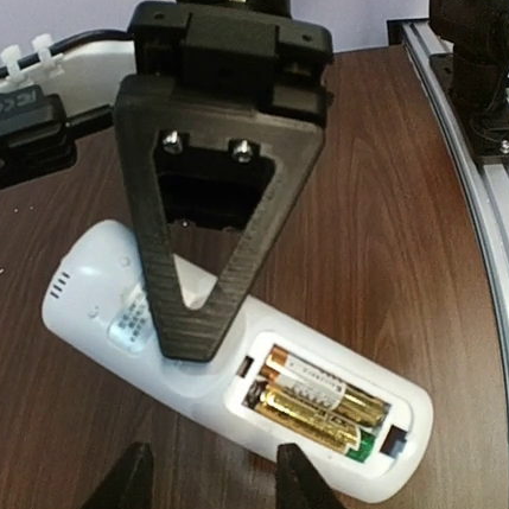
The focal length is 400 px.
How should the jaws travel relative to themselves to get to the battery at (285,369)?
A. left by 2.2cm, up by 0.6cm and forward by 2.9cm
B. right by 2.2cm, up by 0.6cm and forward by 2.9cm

B

